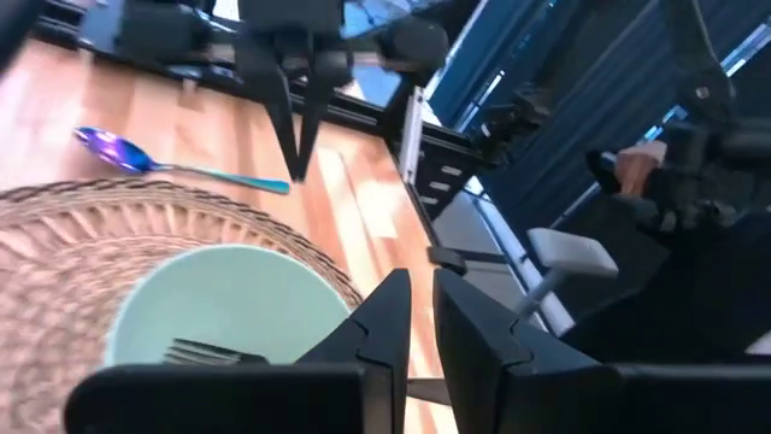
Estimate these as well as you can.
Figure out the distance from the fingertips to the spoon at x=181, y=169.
39.4 cm
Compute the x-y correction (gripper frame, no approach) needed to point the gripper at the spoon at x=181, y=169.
23.5 cm left; 3.5 cm down
